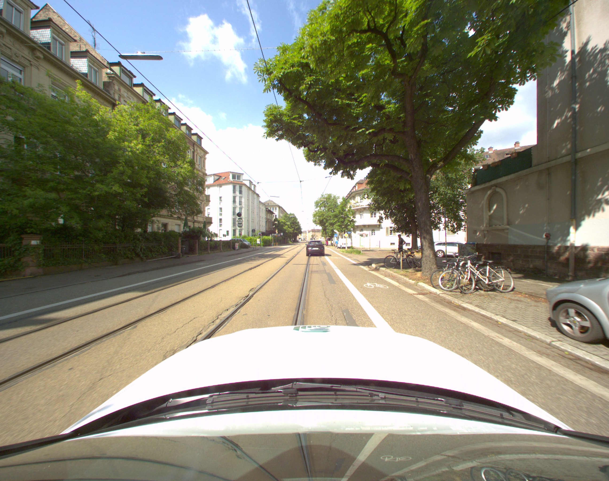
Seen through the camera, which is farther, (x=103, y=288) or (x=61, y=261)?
(x=61, y=261)

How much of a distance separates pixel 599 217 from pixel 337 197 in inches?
1926

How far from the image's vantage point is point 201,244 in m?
23.3

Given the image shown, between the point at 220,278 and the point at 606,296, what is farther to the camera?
the point at 220,278

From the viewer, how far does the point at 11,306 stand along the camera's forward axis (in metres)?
5.44

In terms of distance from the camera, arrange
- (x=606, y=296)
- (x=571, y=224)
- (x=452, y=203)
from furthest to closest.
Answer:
(x=452, y=203), (x=571, y=224), (x=606, y=296)

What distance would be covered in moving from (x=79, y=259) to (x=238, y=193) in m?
46.8

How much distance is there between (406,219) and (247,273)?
18841mm

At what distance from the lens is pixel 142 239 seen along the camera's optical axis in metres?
15.4

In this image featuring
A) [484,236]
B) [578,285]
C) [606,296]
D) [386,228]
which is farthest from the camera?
[386,228]

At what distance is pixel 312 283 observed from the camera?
8.19m

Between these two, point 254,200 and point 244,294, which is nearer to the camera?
point 244,294

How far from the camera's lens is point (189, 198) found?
1711cm

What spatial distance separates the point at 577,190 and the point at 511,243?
3062mm

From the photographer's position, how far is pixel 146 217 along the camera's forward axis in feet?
45.4

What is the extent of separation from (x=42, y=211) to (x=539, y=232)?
804 inches

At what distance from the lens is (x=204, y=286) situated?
7.66 m

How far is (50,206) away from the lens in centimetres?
1042

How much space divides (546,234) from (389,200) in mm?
6682

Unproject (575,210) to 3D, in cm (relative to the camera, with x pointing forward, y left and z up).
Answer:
(754, -881, 93)

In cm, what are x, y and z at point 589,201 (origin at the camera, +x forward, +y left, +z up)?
(719, -886, 118)

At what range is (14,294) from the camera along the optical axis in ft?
22.4

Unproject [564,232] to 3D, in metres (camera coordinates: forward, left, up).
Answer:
(7.90, -8.85, 0.21)
